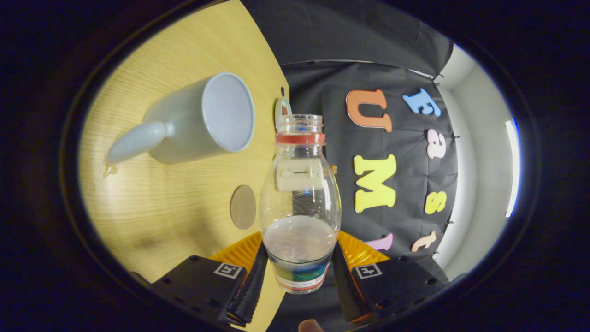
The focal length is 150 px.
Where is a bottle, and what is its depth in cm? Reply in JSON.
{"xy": [300, 195], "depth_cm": 9.2}
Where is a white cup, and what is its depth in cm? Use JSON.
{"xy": [197, 126], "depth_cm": 9.1}
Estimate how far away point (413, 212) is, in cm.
79.3
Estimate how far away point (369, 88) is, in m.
0.81
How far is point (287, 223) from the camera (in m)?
0.09
